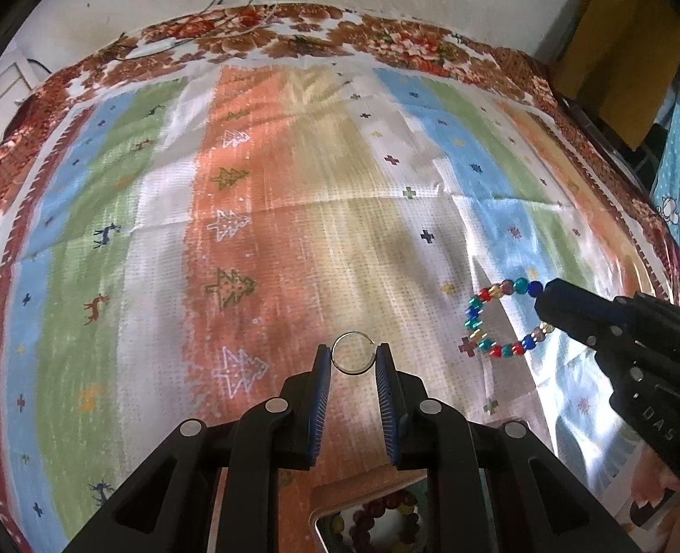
[INFO] the striped cloth near [301, 212] depth (from camera): 26.5 cm
[INFO] distance from camera to point [274, 404]: 7.7 cm
[INFO] depth reading for point [266, 261]: 23.7 cm
[INFO] camera depth of point [452, 269]: 26.0 cm
[INFO] direct distance point [470, 161]–point [523, 129]: 35.2 cm
[INFO] more distant of point [453, 294] / point [523, 129]: point [523, 129]
[INFO] range to point [167, 225]: 23.6 cm
[INFO] point [470, 161] depth value: 36.2 cm
